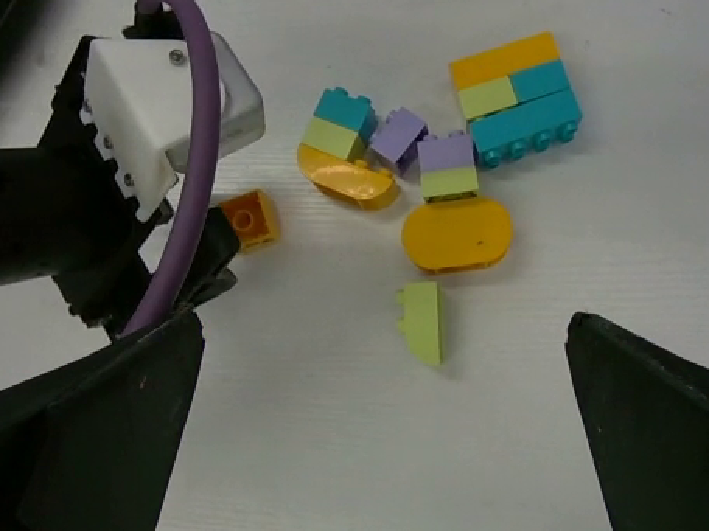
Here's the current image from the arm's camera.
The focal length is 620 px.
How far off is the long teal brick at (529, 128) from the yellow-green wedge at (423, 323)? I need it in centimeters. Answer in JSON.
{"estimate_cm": 12.8}
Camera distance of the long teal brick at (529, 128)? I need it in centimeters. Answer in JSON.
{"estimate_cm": 34.6}
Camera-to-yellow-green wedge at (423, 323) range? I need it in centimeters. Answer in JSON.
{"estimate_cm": 34.5}
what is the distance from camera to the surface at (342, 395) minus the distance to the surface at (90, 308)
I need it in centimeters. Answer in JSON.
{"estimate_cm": 7.9}
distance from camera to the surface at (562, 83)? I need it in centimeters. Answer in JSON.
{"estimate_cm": 34.5}
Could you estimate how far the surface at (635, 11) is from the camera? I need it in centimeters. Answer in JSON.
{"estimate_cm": 37.4}
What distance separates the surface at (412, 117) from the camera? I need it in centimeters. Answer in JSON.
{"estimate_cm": 36.2}
